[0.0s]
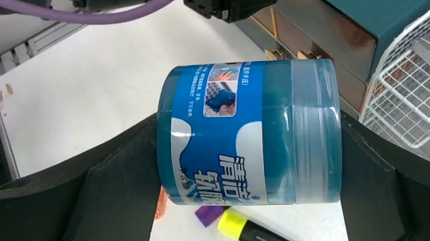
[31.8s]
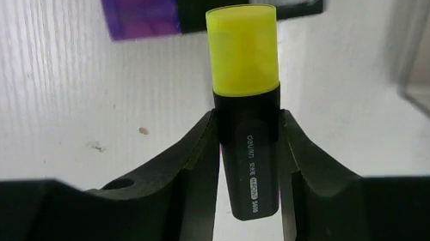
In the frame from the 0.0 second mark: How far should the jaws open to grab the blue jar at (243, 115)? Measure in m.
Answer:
approximately 0.066 meters
